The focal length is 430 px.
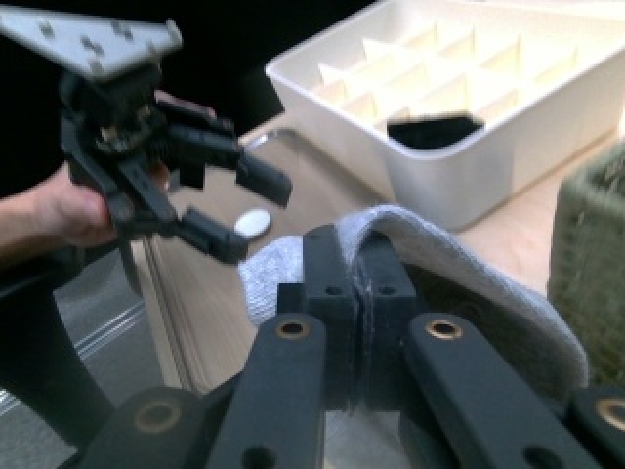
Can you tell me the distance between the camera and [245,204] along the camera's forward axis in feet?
1.382

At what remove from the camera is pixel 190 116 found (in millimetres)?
277

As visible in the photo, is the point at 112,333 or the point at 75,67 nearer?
the point at 75,67

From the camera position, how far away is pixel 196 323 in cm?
32.7

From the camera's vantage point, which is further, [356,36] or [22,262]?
[356,36]

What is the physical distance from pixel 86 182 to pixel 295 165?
235mm

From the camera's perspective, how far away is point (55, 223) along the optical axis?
30.7 cm

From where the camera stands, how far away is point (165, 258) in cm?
40.0

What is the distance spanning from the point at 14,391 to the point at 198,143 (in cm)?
36.1

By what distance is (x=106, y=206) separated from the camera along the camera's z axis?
0.249 metres

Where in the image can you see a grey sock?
(438, 264)

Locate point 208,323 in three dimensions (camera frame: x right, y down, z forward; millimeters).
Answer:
(-80, 68, 324)

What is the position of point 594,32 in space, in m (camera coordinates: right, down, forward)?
(0.216, -0.155, 0.326)

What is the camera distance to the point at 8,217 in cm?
33.5

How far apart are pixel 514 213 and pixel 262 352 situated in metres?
0.287

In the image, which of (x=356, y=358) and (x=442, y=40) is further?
(x=442, y=40)

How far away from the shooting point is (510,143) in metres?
0.275

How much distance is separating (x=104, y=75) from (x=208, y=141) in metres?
0.071
